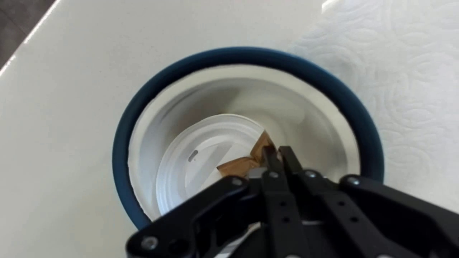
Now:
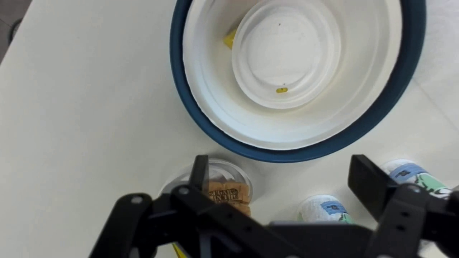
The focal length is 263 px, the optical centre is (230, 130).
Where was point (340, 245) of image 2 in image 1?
on the gripper
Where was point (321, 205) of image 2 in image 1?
out of view
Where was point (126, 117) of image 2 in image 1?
[80, 187]
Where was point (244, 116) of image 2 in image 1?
hidden
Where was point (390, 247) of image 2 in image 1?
on the gripper
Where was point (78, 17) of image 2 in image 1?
[44, 88]
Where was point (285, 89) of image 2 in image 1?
hidden
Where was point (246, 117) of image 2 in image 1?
hidden
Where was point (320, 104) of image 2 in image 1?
hidden
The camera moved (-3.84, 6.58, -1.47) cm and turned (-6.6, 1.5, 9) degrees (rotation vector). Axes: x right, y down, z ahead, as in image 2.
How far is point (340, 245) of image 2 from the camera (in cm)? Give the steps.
In image 1: it moves with the camera, so can't triangulate
Depth by eye ~ 8.6 cm
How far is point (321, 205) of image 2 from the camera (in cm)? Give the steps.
In image 1: out of view, so can't triangulate
Depth by eye ~ 32.3 cm
